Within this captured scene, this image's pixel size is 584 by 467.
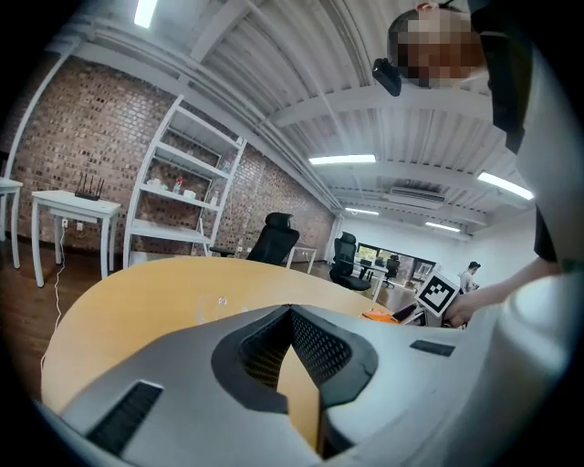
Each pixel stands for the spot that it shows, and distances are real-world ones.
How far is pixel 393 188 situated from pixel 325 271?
10.385 ft

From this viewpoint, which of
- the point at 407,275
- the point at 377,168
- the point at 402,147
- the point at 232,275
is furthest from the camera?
the point at 407,275

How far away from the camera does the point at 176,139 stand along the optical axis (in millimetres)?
1355

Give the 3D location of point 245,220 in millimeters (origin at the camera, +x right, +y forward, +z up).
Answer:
(-900, 2636, 214)

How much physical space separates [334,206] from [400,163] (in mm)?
3284

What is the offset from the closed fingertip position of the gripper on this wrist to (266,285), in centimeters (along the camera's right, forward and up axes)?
(-10.8, 42.1, -16.4)

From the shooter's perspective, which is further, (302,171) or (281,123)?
(302,171)

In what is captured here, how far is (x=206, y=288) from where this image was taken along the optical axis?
365 millimetres

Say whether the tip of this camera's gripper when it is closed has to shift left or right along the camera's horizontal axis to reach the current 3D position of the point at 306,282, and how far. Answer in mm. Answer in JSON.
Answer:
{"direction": "right", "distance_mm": 66}

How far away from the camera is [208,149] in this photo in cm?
171.0

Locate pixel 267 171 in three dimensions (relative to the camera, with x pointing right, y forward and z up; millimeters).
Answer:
(-510, 2797, 1290)

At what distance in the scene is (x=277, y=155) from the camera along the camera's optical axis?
9.405 feet

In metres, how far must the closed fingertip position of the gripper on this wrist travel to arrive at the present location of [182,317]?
0.295

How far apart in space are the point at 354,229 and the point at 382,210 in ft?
4.402

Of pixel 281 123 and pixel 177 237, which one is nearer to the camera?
pixel 177 237

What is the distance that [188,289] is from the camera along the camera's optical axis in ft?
1.063

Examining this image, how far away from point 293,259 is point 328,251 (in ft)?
7.010

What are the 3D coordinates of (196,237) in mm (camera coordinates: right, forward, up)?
(-1155, 1489, -79)

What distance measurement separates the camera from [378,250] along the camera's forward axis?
5.103 meters

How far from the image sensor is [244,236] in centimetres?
268.6

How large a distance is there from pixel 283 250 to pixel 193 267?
70.5cm

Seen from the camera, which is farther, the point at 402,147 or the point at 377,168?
the point at 377,168

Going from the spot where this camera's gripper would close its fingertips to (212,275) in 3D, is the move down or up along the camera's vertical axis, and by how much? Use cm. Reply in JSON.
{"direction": "down", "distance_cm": 11.2}

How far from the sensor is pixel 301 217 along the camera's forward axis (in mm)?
4170

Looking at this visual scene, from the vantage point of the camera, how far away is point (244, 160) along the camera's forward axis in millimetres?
2302

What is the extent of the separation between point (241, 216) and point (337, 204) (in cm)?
374.3

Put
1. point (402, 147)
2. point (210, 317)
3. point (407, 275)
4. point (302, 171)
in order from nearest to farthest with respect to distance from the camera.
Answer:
point (210, 317) → point (402, 147) → point (302, 171) → point (407, 275)
